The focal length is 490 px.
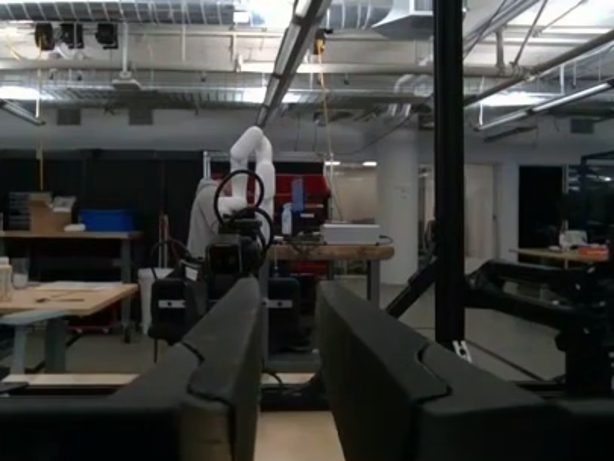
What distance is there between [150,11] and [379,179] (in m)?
2.776

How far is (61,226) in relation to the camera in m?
4.007

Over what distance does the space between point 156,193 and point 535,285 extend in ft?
12.888

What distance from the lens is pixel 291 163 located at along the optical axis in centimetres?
471.0

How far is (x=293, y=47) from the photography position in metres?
3.466

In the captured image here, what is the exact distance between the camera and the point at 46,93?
4397mm

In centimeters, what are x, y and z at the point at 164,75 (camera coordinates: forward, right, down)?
(455.1, -137.0, -149.3)

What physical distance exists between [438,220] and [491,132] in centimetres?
473.7

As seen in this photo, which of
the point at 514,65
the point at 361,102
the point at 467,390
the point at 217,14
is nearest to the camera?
the point at 467,390

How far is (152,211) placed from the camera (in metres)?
4.367

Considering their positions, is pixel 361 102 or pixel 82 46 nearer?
pixel 82 46

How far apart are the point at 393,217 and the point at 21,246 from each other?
11.583 ft

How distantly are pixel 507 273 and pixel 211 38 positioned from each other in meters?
3.887

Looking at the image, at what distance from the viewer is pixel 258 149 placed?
2.492 meters

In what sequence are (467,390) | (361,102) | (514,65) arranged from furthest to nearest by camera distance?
(361,102)
(514,65)
(467,390)

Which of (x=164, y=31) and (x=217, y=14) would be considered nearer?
(x=217, y=14)

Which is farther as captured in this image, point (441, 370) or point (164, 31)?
point (164, 31)

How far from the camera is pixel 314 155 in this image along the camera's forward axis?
500.5cm

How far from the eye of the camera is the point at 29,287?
2284 millimetres

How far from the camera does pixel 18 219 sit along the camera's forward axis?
408.6cm

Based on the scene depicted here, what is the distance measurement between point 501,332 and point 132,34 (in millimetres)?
3921

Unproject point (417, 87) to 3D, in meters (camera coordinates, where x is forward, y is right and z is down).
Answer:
(4.903, 1.054, -1.392)

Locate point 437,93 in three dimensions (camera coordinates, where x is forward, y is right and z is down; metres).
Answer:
(0.782, 0.197, -0.212)
